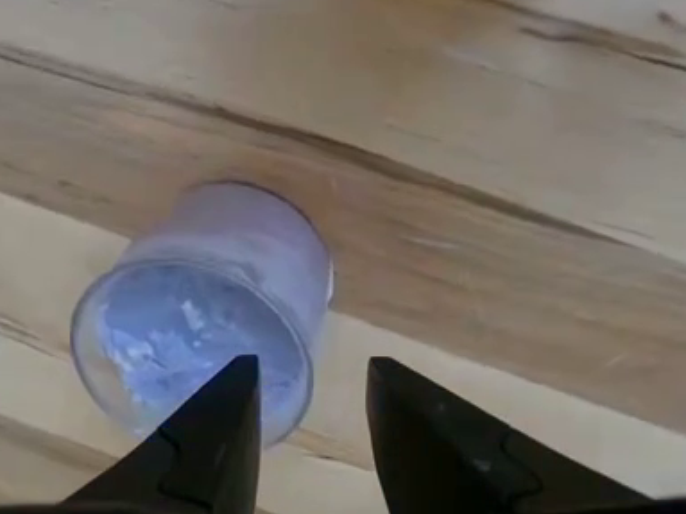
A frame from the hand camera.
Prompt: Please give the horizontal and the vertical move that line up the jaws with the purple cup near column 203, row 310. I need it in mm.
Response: left: 24 mm and up: 5 mm

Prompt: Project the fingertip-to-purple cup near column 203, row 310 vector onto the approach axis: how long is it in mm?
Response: 21 mm

